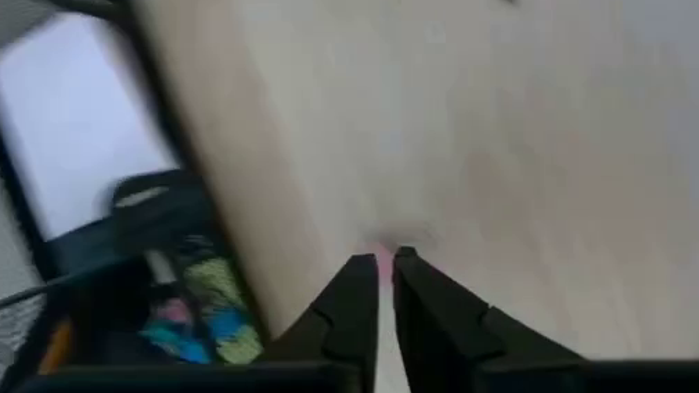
the surface at x=672, y=157 distance from viewpoint = 0.132 meters
measured depth of the surface at x=685, y=296 = 0.138 meters
distance from camera to the surface at x=277, y=332 = 0.185 meters
the surface at x=339, y=112 or the surface at x=328, y=302 nearer camera = The surface at x=328, y=302
the surface at x=480, y=147 depth (from camera) = 0.147 meters
